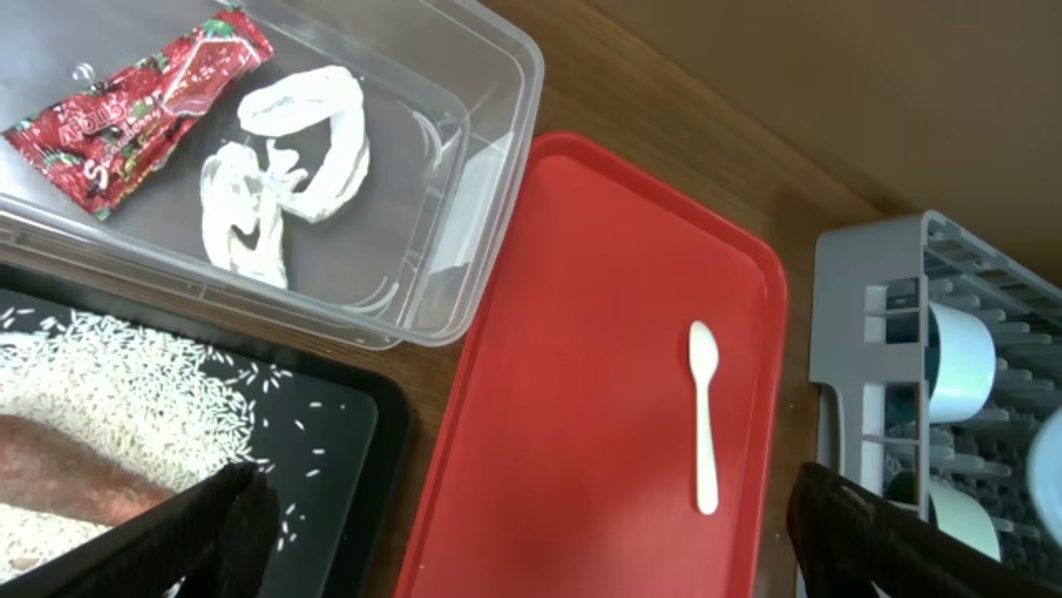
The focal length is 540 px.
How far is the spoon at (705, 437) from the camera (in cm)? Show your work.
Actual span ≈ 15.6 cm
Endpoints: (705, 324), (705, 514)
Span in pixels = 514 − 324 = 190 px
Depth = focal length × actual span ÷ span in pixels = 540 × 15.6 ÷ 190 = 44.3 cm
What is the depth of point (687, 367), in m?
0.455
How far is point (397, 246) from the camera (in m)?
0.351
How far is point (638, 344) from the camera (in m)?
0.434
